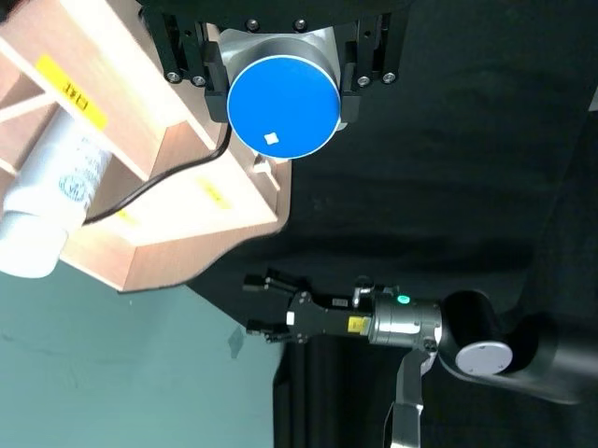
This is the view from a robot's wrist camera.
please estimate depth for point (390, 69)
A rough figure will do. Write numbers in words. one hundred thirty-three millimetres
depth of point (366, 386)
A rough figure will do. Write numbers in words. nine hundred fifty-six millimetres
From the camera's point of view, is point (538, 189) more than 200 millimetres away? yep
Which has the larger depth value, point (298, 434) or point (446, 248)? point (298, 434)
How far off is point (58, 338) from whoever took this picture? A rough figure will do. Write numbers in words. four hundred fifty-one millimetres
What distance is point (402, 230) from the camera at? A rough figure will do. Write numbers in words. five hundred twenty millimetres
